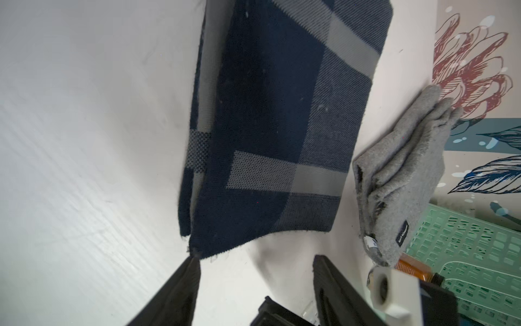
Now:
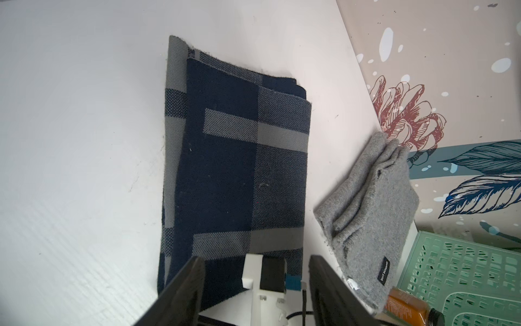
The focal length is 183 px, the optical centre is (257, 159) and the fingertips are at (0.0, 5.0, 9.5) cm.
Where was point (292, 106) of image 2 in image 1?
[374, 7]
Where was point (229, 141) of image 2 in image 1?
[296, 27]
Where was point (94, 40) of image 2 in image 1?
out of view
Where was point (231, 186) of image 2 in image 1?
[289, 95]
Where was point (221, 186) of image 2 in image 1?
[277, 90]
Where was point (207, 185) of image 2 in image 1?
[261, 84]
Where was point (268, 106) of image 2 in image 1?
out of view
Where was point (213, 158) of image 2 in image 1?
[273, 42]
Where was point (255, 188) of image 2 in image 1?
[312, 110]
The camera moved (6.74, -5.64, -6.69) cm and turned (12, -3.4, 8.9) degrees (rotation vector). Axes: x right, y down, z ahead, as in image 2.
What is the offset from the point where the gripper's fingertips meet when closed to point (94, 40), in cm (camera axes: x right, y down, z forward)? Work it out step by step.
In image 1: out of view, so can't triangulate
Estimated depth ≈ 19.9 cm
Right of the camera ≈ -17.8 cm
Down from the camera ≈ -12.1 cm
Offset = (right, down, depth) - fingertips = (-17.8, -12.1, 19.9) - (0.0, 5.0, 9.5) = (-17.8, -17.1, 10.4) cm
Between the fingers? no
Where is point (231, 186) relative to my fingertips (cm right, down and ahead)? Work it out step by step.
In image 1: (289, 95)
Lens distortion: small
With the camera's turn undone = (289, 95) rotated by (-12, 3.4, -8.9) degrees = (291, 130)
Shift in x = 291 - 231 = 60 px
Pixels from centre = 291 - 257 = 34 px
Depth = (focal length * move right - pixels from centre * move ahead) / shift = (183 * 6.74 - 34 * (-6.69)) / 60 = (1233.42 - (-227.46)) / 60 = 1460.88 / 60 = 24.3 cm
Right of the camera ≈ -3.4 cm
Down from the camera ≈ 3.4 cm
Offset = (right, down, depth) - fingertips = (-3.4, 3.4, 24.3) - (0.0, 5.0, 9.5) = (-3.4, -1.6, 14.8) cm
Between the fingers? no
